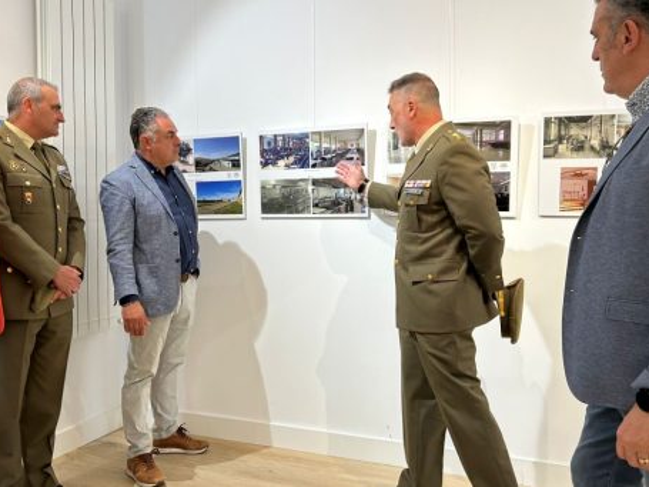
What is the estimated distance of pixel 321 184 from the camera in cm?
306

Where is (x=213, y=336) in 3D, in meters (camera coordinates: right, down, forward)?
(-0.65, 0.54, 3.33)

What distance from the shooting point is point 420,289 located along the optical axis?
2275 millimetres

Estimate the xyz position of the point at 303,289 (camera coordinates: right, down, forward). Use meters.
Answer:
(-0.12, 0.25, 3.13)

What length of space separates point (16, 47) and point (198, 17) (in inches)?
39.7

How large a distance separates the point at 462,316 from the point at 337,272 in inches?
36.9

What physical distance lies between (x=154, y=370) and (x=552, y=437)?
1897mm

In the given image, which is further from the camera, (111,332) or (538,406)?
(111,332)

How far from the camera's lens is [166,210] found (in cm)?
277

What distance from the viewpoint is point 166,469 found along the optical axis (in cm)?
289

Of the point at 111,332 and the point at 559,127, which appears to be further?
the point at 111,332

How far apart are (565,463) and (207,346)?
1918 mm

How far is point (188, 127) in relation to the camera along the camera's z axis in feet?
10.9

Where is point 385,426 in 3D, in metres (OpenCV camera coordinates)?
(0.31, 0.93, 2.98)

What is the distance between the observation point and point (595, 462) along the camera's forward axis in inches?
56.1

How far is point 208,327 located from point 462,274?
1.66m

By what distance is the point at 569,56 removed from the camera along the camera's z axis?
2.62 m

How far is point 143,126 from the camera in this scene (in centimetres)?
281

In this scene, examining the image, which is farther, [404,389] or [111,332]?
[111,332]

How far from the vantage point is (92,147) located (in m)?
3.09

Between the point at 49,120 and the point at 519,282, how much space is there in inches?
81.9
